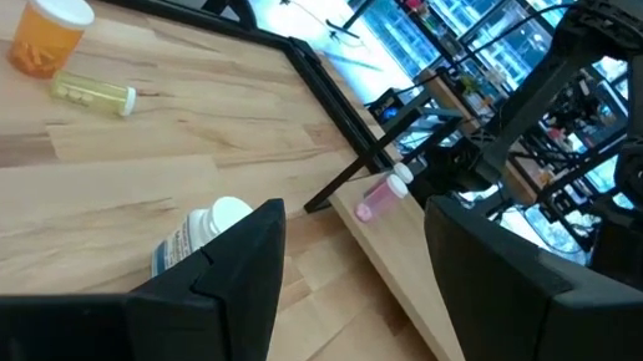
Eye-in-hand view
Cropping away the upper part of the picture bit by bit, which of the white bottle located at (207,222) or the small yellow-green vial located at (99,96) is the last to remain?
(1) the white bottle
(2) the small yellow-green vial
1
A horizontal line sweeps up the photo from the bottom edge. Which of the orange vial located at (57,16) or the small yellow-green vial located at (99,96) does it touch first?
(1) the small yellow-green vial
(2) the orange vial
1
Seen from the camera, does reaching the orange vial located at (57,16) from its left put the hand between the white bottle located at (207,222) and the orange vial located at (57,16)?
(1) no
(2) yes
1
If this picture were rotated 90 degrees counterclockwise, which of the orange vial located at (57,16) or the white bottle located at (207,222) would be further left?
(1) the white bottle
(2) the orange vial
2
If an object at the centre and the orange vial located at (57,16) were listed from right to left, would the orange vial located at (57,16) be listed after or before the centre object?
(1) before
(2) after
2
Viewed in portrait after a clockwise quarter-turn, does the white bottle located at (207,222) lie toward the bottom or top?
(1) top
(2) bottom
1
